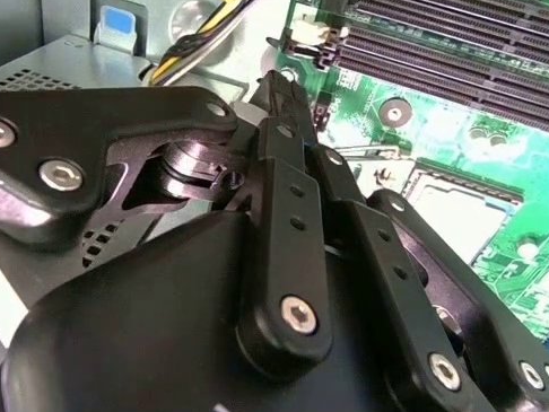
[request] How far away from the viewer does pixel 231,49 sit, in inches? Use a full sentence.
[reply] Pixel 231,49 is at a depth of 7.0 inches.
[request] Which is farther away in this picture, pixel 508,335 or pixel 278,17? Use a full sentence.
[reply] Of pixel 508,335 and pixel 278,17, the more remote from the camera is pixel 278,17.
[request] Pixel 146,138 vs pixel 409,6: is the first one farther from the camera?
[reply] No
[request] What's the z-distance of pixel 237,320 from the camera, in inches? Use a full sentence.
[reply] The range from the camera to pixel 237,320 is 2.8 inches.
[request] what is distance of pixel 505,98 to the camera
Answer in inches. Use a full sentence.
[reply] The z-distance from the camera to pixel 505,98 is 6.1 inches.
